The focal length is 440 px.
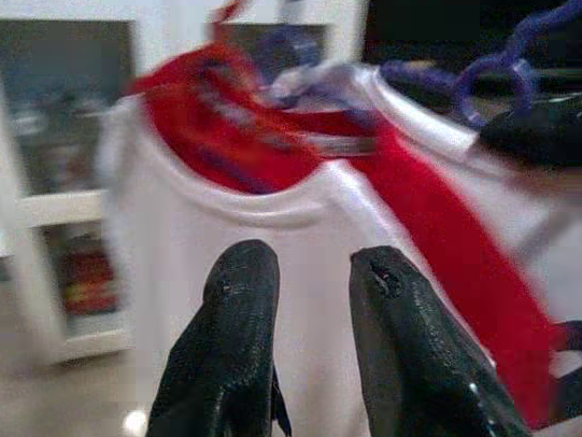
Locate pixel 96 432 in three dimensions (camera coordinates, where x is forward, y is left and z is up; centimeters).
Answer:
(81.8, 38.0, -41.7)

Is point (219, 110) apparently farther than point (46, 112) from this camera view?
No

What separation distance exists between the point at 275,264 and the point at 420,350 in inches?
1.47

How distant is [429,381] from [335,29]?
0.860 meters

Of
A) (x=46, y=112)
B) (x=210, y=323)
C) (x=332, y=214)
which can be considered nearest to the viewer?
(x=210, y=323)

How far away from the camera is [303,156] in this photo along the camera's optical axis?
240 millimetres

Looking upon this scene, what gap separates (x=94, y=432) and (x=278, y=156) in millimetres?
816

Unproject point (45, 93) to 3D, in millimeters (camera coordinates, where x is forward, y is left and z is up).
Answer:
(784, 452, 230)

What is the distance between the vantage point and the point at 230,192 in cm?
27.8

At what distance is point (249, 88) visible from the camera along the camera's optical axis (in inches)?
10.81

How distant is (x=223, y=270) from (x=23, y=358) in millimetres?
1055

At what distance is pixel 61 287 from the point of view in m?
0.911

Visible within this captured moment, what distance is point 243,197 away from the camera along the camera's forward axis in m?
0.270

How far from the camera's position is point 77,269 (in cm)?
92.7

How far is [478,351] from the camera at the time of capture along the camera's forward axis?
0.212 ft

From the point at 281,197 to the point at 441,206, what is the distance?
3.42 inches

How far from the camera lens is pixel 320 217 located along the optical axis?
242mm

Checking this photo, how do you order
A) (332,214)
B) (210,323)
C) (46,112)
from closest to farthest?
(210,323) → (332,214) → (46,112)

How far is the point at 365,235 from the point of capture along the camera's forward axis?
228mm

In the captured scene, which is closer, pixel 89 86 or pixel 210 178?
pixel 210 178

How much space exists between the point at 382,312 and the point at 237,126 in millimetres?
220

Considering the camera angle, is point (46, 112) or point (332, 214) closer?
point (332, 214)

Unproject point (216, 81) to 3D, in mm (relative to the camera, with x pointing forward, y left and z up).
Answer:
(289, 50, 91)
